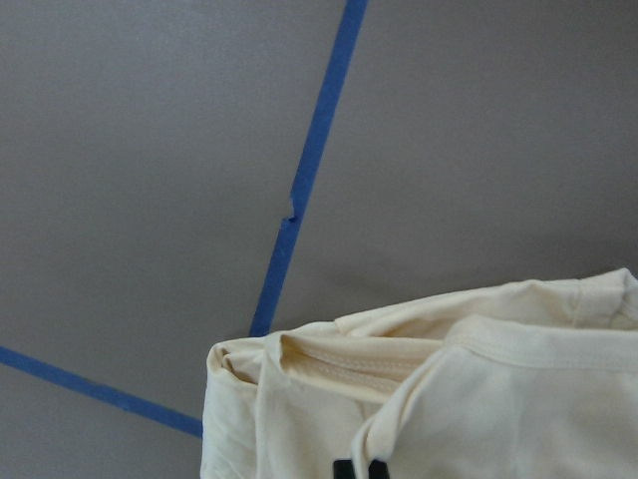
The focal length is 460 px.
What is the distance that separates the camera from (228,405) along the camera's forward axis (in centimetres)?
22.6

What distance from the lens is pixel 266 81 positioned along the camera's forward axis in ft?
0.725

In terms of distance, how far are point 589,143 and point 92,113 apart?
243 millimetres

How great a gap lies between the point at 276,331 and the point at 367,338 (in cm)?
5.3

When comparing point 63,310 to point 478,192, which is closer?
point 478,192

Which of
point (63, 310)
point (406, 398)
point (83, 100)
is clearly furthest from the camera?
point (63, 310)

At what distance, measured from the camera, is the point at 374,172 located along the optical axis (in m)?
0.222

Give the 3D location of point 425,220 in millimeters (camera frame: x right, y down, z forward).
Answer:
(50, -9, 221)

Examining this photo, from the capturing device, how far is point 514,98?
212 millimetres

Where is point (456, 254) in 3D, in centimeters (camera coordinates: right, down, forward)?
(6.5, 0.8, 22.1)

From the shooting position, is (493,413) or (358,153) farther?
(358,153)

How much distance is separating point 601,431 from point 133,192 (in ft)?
0.811

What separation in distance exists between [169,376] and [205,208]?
93 millimetres

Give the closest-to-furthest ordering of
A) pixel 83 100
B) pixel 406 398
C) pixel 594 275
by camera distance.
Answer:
pixel 406 398 < pixel 594 275 < pixel 83 100

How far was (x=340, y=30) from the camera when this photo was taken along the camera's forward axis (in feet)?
0.718

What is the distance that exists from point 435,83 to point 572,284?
0.111 meters

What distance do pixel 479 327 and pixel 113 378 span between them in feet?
0.645

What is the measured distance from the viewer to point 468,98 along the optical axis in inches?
8.44

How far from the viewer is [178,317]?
0.242 metres

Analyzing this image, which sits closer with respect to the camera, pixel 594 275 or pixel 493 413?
pixel 493 413

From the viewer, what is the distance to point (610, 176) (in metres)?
0.210

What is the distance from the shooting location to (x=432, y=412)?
0.184 metres

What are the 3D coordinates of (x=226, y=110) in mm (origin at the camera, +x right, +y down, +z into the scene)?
(-46, -62, 224)
